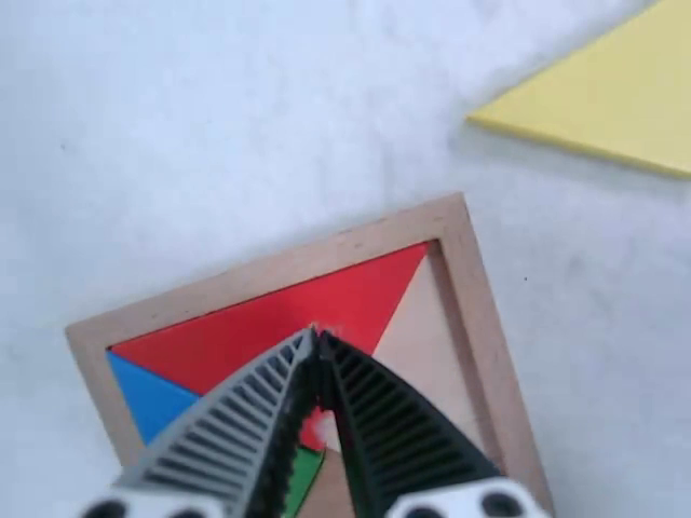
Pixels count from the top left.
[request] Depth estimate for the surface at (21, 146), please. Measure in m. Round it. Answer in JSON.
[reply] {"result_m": 0.14}
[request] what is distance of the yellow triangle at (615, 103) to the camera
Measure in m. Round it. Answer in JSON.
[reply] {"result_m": 0.12}
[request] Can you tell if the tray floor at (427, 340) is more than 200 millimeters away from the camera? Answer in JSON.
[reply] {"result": false}
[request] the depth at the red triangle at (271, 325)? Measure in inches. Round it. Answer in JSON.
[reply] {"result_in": 5}
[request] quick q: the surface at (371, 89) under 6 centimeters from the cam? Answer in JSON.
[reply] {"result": false}
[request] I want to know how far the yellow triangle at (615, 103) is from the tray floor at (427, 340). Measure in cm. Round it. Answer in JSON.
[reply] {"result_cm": 8}
